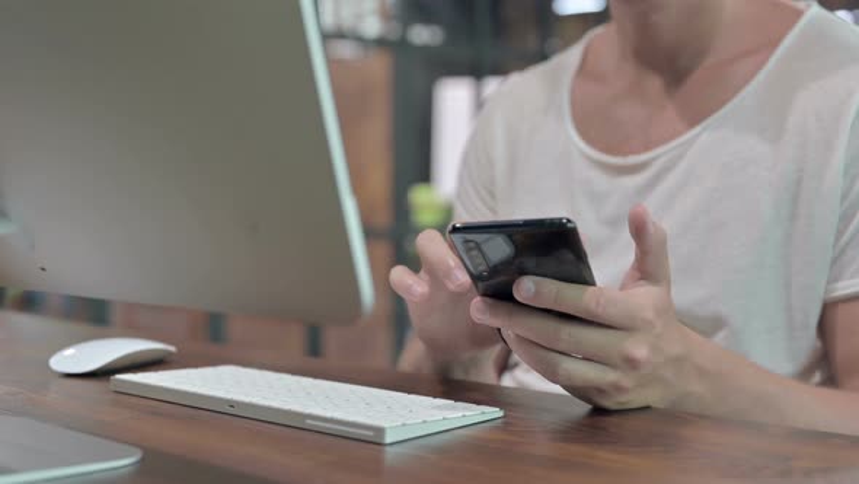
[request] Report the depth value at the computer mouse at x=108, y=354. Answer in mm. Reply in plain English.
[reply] Maybe 1226 millimeters.
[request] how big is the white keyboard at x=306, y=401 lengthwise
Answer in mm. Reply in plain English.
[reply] around 257 millimeters
